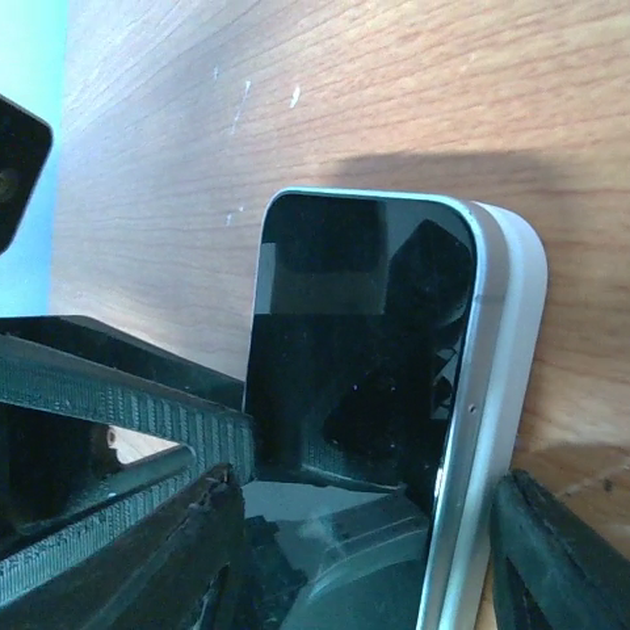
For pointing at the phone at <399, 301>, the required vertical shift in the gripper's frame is up.
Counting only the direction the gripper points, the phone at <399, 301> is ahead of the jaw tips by 0.012 m.
